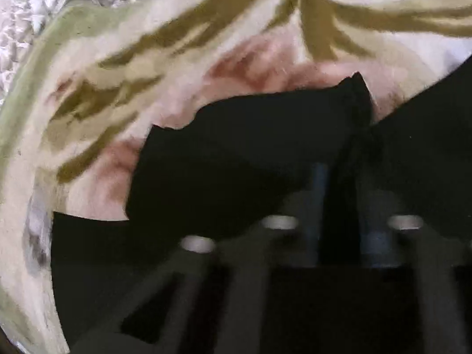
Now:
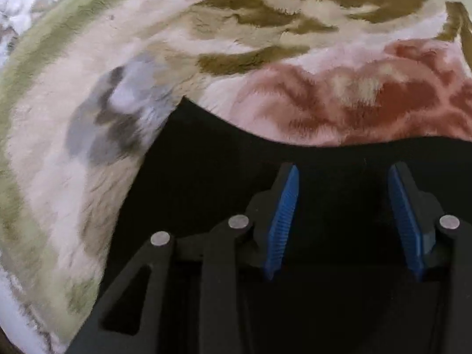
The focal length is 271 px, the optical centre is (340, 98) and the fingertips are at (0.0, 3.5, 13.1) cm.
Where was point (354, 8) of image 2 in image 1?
[179, 41]
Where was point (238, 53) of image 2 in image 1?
[82, 152]
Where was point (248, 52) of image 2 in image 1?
[89, 146]
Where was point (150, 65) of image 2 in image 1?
[38, 190]
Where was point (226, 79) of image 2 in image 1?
[79, 180]
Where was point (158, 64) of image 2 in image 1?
[41, 187]
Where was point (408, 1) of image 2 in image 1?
out of view
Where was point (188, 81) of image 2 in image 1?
[55, 196]
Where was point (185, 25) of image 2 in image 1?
[47, 145]
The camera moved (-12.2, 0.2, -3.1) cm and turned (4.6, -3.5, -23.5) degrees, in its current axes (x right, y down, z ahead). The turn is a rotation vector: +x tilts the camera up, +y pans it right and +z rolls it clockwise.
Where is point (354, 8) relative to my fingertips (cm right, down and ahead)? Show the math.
Same point in image 1: (179, 41)
Lens distortion: too large to triangulate
Depth ≈ 26.5 cm
Right of the camera ≈ 1.4 cm
Down from the camera ≈ -9.2 cm
From the fingertips = (right, down, depth) - fingertips = (1.4, -9.2, 26.5) - (0.0, 3.5, 13.1) = (1.4, -12.7, 13.4) cm
Between the fingers? no
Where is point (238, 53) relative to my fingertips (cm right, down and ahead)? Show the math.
Same point in image 1: (82, 152)
Lens distortion: too large to triangulate
Depth ≈ 17.7 cm
Right of the camera ≈ -7.1 cm
Down from the camera ≈ -3.1 cm
From the fingertips = (right, down, depth) - fingertips = (-7.1, -3.1, 17.7) - (0.0, 3.5, 13.1) = (-7.1, -6.6, 4.6) cm
Between the fingers? no
